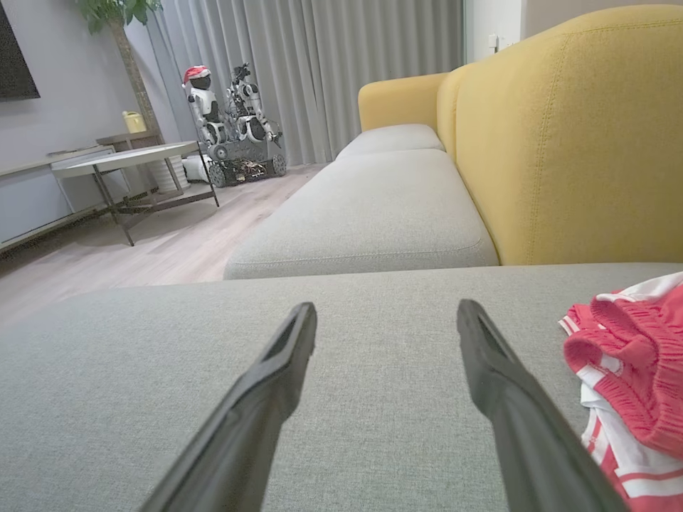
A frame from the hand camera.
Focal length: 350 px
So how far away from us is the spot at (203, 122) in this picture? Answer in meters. Looks like 3.578 meters.
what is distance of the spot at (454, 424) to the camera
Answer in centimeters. 23.5 centimeters, roughly.
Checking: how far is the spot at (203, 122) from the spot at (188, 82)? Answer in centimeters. They're about 38.4 centimeters apart.
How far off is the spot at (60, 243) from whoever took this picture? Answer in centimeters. The camera is 243.5 centimeters from the spot at (60, 243).
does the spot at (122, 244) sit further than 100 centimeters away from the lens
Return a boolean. True
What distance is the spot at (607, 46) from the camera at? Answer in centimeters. About 42.2 centimeters from the camera.
